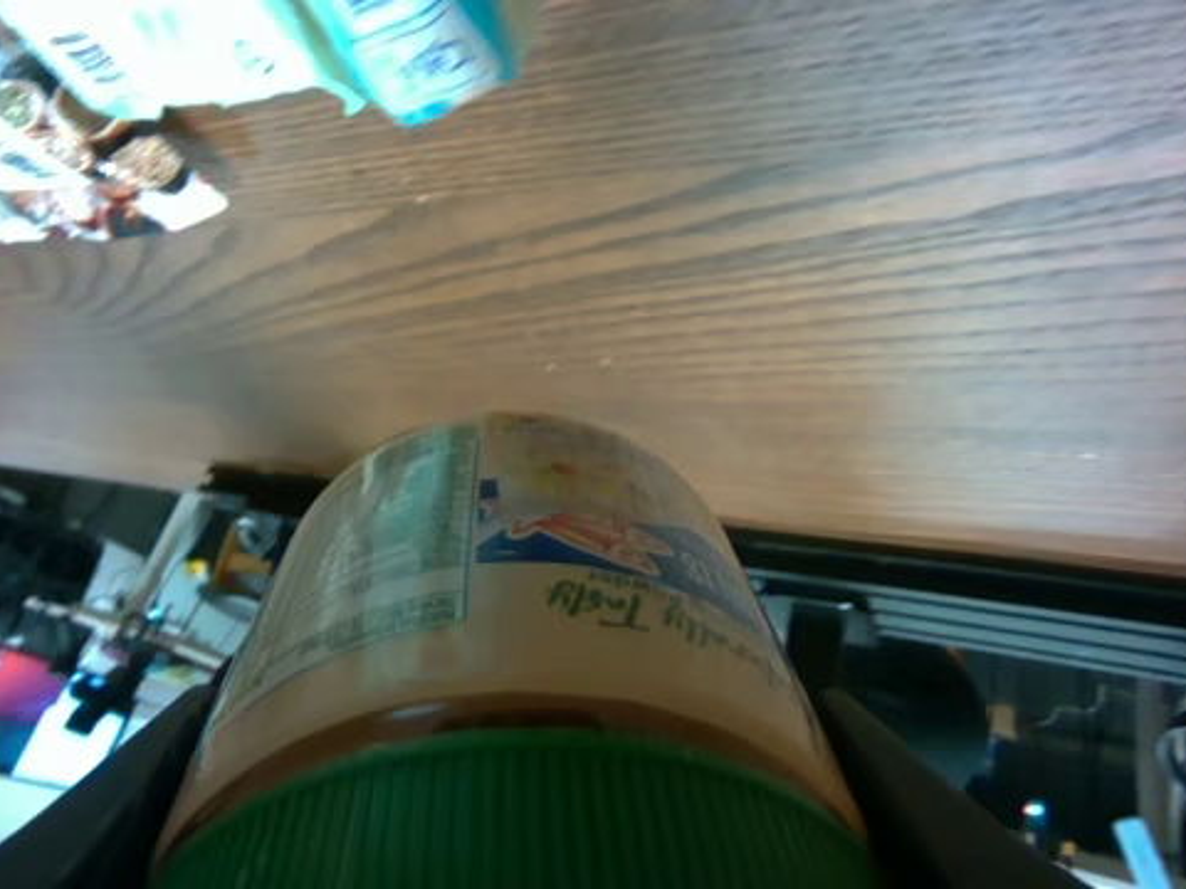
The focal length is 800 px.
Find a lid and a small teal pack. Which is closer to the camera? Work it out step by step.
Lid: at (492, 806), depth ≈ 5.9 cm
Small teal pack: at (147, 58), depth ≈ 17.4 cm
Compare the depths: 5.9 < 17.4
Closer to the camera: lid
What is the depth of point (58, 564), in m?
3.569
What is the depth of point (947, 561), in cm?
32.0
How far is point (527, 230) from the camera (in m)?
0.224
